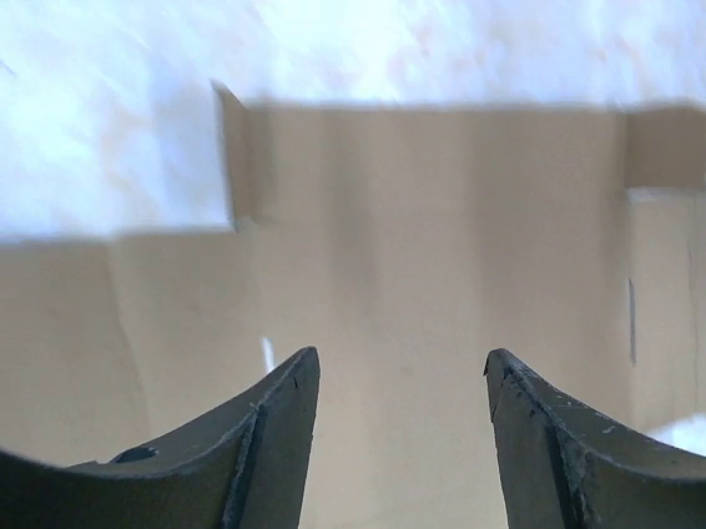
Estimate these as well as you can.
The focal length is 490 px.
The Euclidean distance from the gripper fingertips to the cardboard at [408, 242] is 145 millimetres.
